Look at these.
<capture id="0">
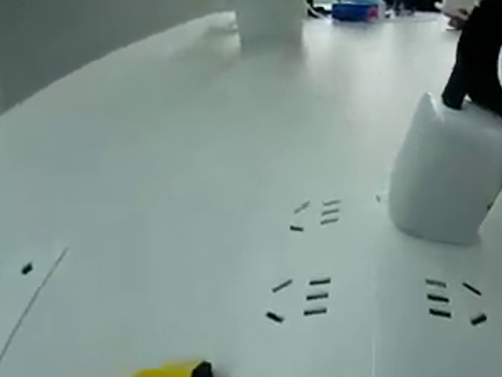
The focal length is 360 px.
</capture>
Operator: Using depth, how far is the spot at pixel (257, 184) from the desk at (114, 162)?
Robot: ~13.9 centimeters
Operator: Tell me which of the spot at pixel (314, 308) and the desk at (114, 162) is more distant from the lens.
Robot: the desk at (114, 162)
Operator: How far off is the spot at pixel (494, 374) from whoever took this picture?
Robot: ~7.6 centimeters
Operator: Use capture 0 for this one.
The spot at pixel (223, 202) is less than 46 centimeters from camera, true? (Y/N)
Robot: Y
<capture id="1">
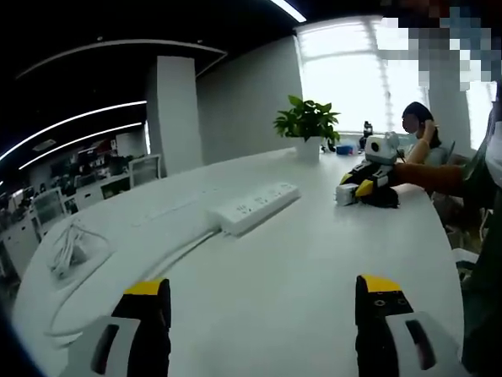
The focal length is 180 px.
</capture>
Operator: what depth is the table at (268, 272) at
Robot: ~18.8 centimeters
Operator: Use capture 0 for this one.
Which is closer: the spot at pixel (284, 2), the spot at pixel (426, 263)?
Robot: the spot at pixel (426, 263)
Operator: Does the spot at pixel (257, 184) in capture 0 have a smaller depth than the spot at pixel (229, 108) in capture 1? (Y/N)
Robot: Y
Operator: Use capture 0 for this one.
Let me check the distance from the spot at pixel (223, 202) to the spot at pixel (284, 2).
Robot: ~52.0 centimeters
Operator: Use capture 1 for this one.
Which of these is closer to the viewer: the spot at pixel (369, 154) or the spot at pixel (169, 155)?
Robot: the spot at pixel (369, 154)
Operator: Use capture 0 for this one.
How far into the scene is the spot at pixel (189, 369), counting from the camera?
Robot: ~9.9 centimeters
